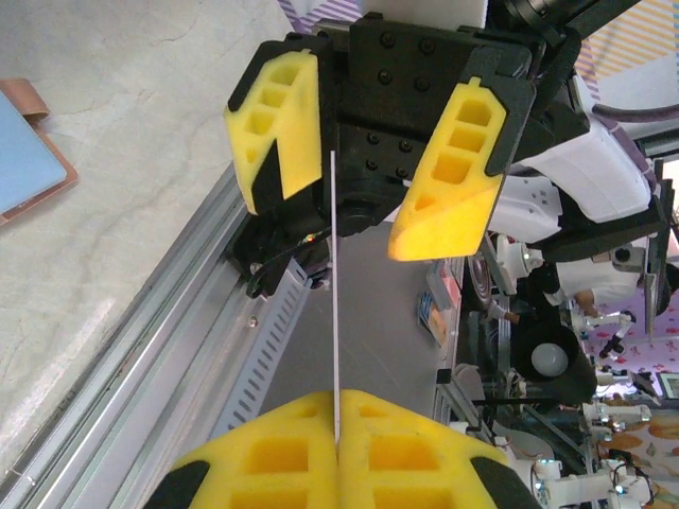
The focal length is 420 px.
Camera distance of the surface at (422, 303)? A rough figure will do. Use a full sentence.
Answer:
The z-distance from the camera to the surface at (422, 303) is 30 in.
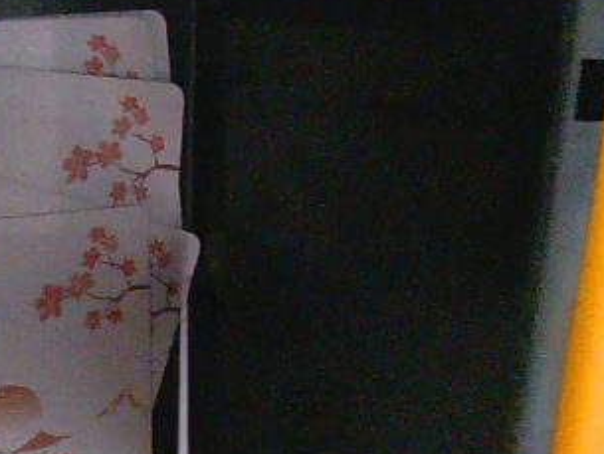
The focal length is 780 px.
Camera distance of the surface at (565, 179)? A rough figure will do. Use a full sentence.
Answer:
The z-distance from the camera to the surface at (565, 179) is 4 in.
